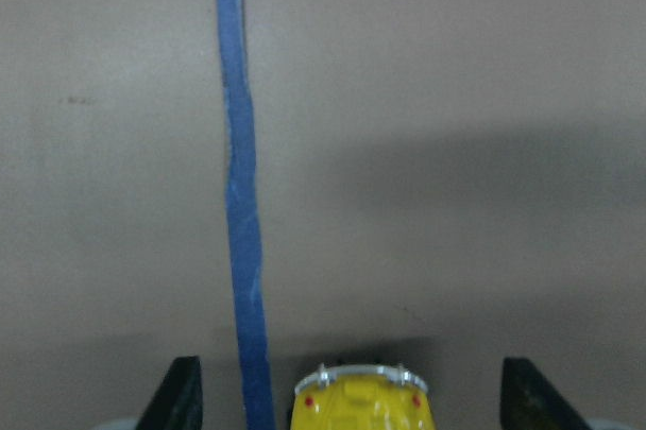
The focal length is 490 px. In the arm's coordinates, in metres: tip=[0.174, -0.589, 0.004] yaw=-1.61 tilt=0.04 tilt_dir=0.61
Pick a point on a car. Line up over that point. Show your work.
Car: at (346, 403)
Going straight down, the gripper lands at: (347, 369)
Offset right in the image ≈ -0.001 m
Offset up in the image ≈ -0.006 m
Image right, in the arm's axes = (cos(yaw), sin(yaw)) = (cos(-1.61), sin(-1.61)) = (-0.039, -0.999)
Image up, in the arm's axes = (-sin(yaw), cos(yaw)) = (0.999, -0.039)
Move = offset right × image right + offset up × image up = -0.001 × (-0.039, -0.999) + (-0.006) × (0.999, -0.039) = (-0.006, 0.001) m
Target = tip + move = (0.174, -0.589) + (-0.006, 0.001) = (0.168, -0.588) m
Distance to move = √((-0.006)² + 0.001²) = 0.006 m
Lined up before the move (within 0.02 m)? 0.006 < 0.02, so yes
